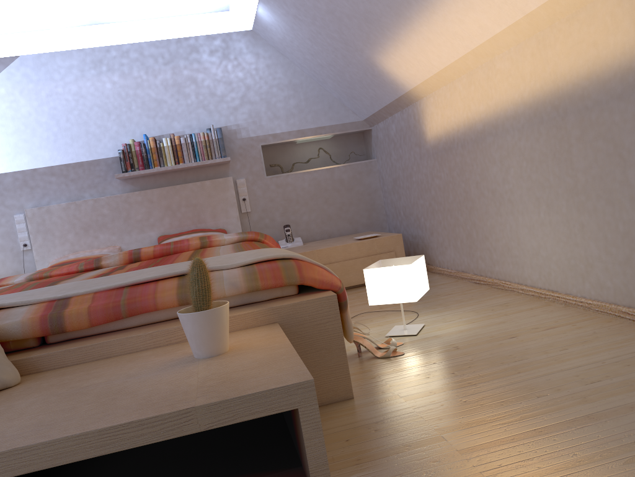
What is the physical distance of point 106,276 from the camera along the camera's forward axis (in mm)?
2523

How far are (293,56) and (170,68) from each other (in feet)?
3.39

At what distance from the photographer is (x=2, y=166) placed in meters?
4.38

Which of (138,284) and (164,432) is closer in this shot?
(164,432)

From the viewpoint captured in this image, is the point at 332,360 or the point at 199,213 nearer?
the point at 332,360

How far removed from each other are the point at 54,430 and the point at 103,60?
4.04 m

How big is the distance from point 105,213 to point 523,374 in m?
3.62

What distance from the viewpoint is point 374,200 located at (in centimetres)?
498

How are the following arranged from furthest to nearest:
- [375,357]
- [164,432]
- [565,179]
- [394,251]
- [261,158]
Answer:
[261,158] → [394,251] → [565,179] → [375,357] → [164,432]

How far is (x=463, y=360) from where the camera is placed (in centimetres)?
204

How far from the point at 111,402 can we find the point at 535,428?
1050 mm

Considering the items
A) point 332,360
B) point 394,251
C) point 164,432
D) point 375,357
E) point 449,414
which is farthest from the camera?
point 394,251

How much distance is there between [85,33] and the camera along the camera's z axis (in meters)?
4.47

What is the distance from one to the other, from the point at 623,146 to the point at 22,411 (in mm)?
2130

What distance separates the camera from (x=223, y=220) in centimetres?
463

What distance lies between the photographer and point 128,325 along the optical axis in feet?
5.98

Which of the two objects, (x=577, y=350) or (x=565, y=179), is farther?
(x=565, y=179)

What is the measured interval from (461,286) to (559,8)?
1702 mm

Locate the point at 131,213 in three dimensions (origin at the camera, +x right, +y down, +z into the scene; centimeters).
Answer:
(-151, -20, 448)

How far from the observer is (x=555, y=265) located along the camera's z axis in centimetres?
261

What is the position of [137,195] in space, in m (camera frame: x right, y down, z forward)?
(-1.47, -0.35, 4.49)

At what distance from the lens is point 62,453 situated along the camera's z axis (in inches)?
42.0

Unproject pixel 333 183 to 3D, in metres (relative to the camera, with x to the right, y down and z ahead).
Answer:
(0.14, -0.49, 4.90)
